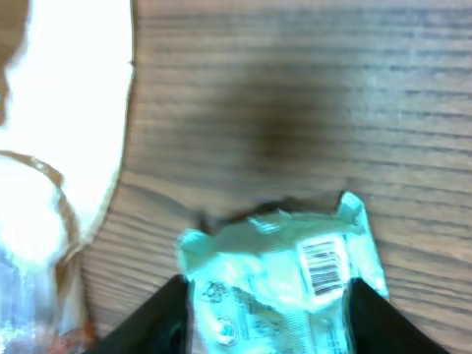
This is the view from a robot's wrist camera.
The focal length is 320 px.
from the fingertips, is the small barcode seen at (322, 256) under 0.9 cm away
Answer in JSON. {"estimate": false}
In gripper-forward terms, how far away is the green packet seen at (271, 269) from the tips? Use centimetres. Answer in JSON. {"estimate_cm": 1.2}
